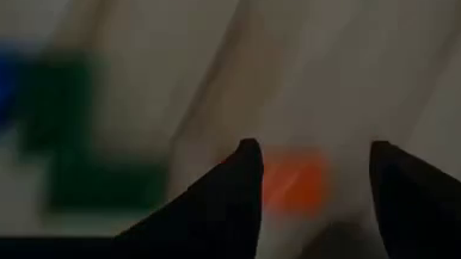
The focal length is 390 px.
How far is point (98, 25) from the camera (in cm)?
23.6
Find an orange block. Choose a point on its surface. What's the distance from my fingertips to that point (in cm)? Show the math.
Where the fingertips would meet: pixel (321, 163), depth ~ 11.0 cm
Orange block: pixel (295, 180), depth ~ 23.5 cm
Ahead = object depth - fingertip depth = 23.5 - 11.0 = 12.5 cm
Right of the fingertips ~ -0.4 cm
Down from the fingertips ~ 3.3 cm
Straight-line distance = sqrt(ahead**2 + right**2 + down**2) = sqrt(12.5**2 + (-0.4)**2 + 3.3**2) = 12.9 cm
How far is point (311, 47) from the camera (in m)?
0.25
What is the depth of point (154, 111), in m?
0.24
